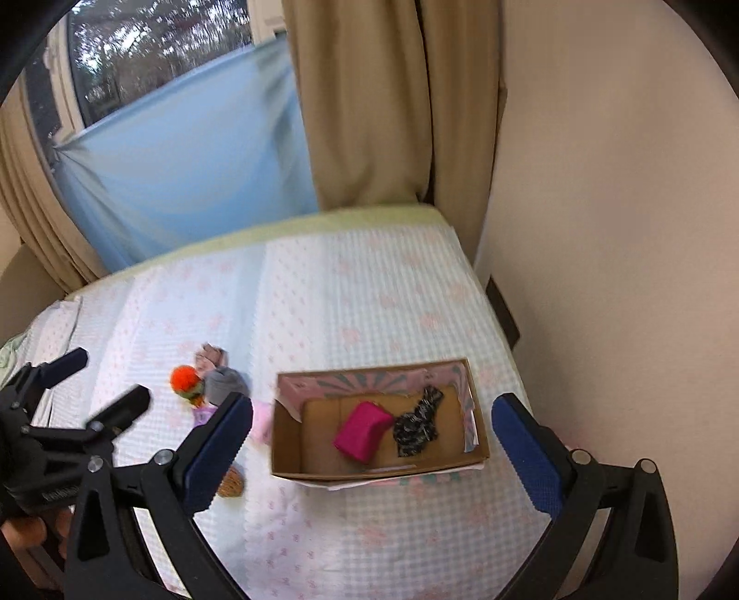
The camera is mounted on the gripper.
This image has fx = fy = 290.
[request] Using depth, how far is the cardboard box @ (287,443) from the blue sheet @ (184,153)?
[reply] 105.8 centimeters.
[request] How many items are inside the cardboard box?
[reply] There are two items inside the cardboard box.
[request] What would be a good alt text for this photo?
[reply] A gripper reaches over an open cardboard box on a patterned sheet, with a curtained window behind.
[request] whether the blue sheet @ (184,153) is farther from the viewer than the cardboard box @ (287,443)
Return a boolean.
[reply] True
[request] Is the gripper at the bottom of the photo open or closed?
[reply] The gripper is open, with its two blue-padded fingers spread apart.
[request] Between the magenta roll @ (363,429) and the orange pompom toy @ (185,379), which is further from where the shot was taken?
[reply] The orange pompom toy.
